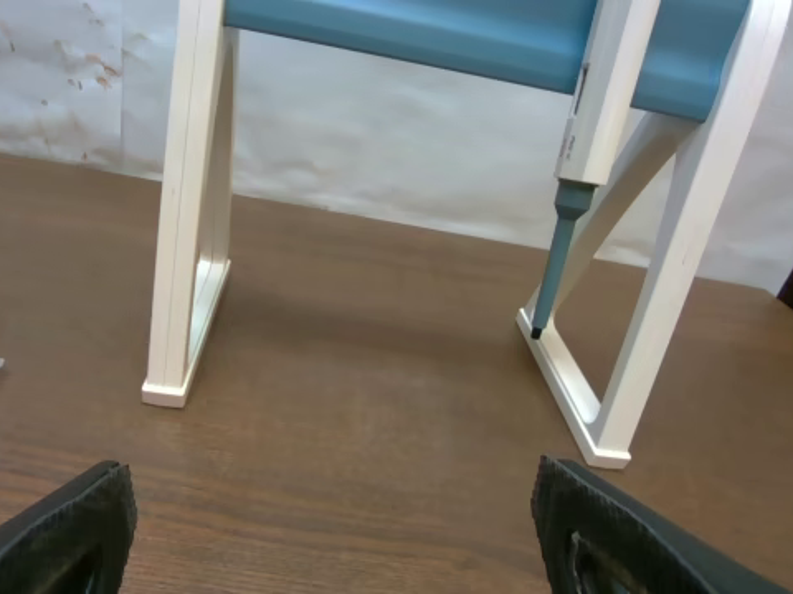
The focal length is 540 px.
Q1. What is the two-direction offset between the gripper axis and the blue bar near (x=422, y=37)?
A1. 1.5 in to the right / 2.5 in up.

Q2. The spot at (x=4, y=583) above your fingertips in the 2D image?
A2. No.

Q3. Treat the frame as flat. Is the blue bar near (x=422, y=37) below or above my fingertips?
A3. Above.

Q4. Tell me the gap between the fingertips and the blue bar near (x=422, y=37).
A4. Roughly 9.8 in.

